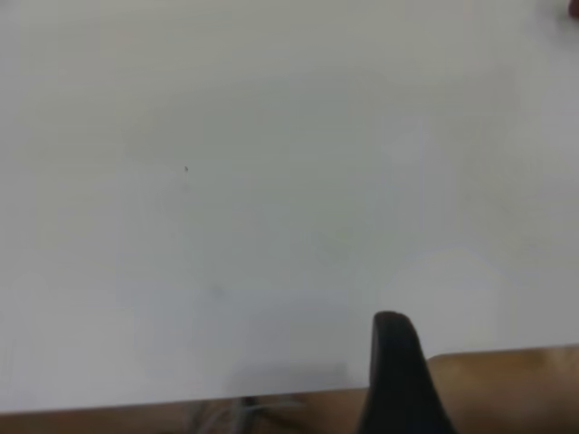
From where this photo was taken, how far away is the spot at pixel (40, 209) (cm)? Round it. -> It's 59 cm away.
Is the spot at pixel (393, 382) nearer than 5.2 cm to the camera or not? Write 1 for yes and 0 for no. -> 0
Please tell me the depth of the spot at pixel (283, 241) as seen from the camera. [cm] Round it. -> Approximately 55 cm.
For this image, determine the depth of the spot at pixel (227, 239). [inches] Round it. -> The camera is 22 in from the spot at pixel (227, 239).
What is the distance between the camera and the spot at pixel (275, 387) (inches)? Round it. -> About 21 in from the camera.
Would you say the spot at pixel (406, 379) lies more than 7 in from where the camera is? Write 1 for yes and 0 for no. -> 0
